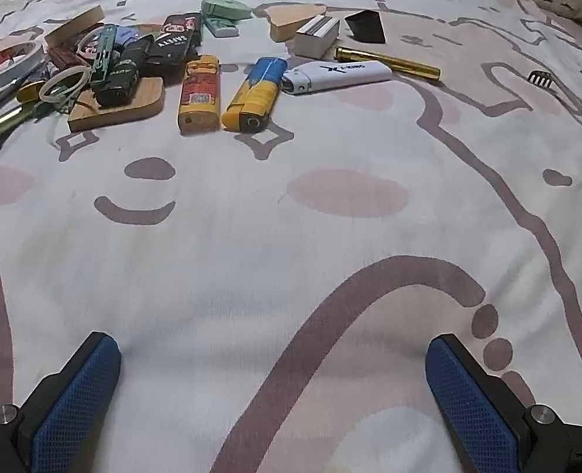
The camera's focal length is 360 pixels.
Of pixel (65, 225) and pixel (23, 133), which sits deeper in the scene?
a. pixel (65, 225)
b. pixel (23, 133)
b. pixel (23, 133)
what is distance of pixel (541, 136) to the camera
a. 191 mm
b. 90 mm
a. 191 mm
Is the camera more than 57 mm away from pixel (572, 254)?
a. No
b. Yes
b. Yes
I'm wondering how far pixel (572, 254) is from pixel (197, 218).
a. 311 mm
b. 597 mm
c. 162 mm
c. 162 mm
Checking: how far is pixel (161, 464) from pixel (541, 136)?
a. 263 mm
b. 985 mm
c. 509 mm
a. 263 mm
How much distance separates the camera from pixel (161, 464)?
a. 195 mm
b. 121 mm
c. 75 mm
c. 75 mm
What depth does the camera see pixel (102, 180) at?
a. 42 mm
b. 23 mm
c. 77 mm
d. 141 mm
d. 141 mm
